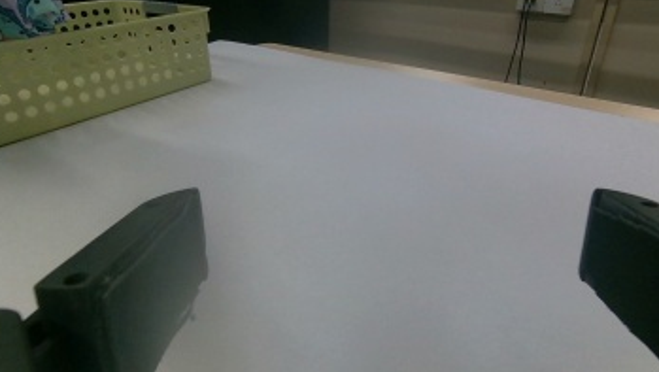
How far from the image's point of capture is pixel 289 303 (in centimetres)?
20.2

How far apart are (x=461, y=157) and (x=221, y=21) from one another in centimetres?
97.4

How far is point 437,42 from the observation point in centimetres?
149.2

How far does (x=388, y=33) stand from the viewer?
5.211 ft

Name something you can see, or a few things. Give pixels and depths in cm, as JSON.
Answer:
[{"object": "basket", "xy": [78, 65], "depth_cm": 39.6}]

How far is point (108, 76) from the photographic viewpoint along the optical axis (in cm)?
41.8

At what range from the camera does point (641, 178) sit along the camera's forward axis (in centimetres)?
27.7

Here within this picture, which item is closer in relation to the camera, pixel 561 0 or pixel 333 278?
pixel 333 278

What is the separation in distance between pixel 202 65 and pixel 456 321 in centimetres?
42.6

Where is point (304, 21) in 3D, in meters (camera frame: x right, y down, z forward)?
(-0.079, -0.540, 1.342)

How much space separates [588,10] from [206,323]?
1434 millimetres

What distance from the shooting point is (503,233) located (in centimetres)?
23.5

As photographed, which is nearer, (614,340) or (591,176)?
(614,340)

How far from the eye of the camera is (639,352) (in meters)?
0.165

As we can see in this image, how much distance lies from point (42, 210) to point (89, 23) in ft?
1.283

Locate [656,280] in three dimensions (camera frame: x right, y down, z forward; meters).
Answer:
(0.058, 0.017, 0.070)

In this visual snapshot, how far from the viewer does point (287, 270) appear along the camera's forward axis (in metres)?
0.221

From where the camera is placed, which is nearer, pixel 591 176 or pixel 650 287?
pixel 650 287
